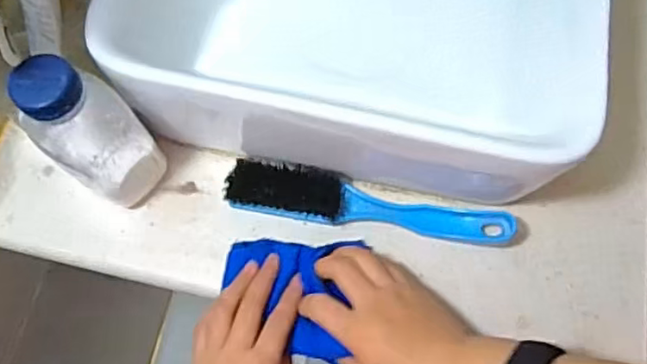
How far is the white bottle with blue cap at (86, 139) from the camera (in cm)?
43.6
